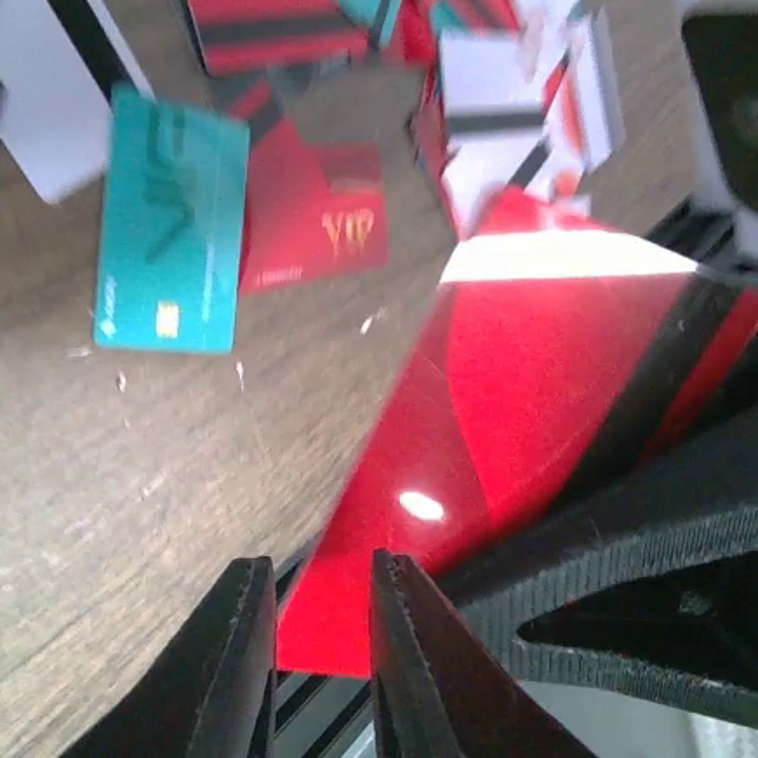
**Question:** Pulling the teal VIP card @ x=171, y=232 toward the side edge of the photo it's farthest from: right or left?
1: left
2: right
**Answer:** 2: right

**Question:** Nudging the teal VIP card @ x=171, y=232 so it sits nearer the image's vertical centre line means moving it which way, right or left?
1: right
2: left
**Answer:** 1: right

